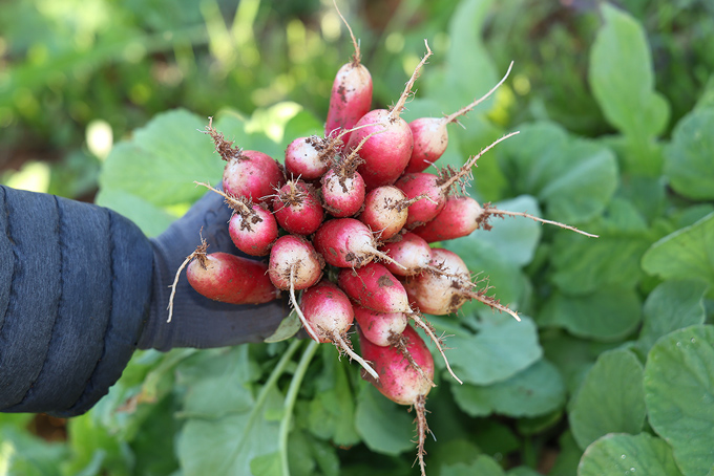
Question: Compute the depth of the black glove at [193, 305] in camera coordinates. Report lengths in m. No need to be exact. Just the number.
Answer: 0.45

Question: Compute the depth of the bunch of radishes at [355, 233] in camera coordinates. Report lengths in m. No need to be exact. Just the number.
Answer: 0.38

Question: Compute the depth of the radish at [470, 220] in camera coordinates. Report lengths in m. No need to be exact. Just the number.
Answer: 0.42

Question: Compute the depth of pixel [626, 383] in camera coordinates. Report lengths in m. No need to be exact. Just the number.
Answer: 0.48

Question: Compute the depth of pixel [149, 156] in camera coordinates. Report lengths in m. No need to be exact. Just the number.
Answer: 0.60

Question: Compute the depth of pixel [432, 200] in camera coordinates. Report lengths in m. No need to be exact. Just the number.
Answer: 0.40

